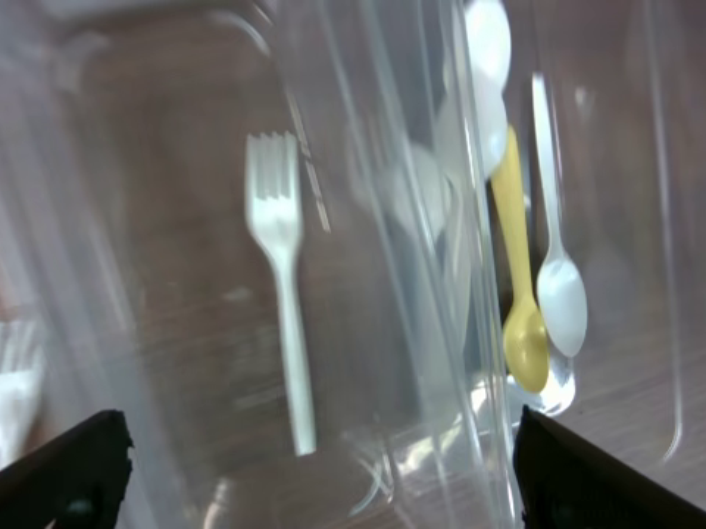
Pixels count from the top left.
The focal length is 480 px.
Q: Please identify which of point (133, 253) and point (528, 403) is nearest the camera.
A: It's point (133, 253).
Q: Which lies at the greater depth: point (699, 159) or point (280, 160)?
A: That would be point (699, 159).
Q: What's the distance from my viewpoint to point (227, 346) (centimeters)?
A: 25 cm or so.
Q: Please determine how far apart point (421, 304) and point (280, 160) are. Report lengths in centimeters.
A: They're about 11 cm apart.
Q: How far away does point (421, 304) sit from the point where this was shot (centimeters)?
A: 28 cm or so.
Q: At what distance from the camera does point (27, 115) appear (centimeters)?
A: It's 22 cm away.
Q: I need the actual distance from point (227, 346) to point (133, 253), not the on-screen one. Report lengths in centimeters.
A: roughly 7 cm
